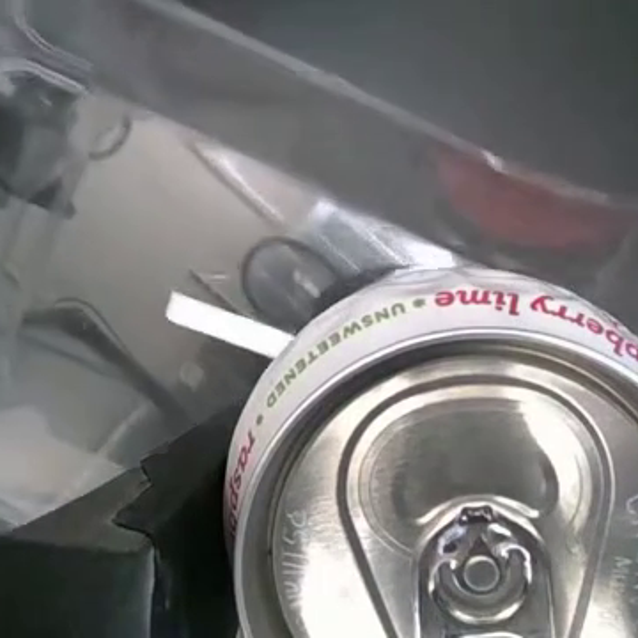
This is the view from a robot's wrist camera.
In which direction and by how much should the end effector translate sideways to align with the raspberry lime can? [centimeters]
right 0.2cm
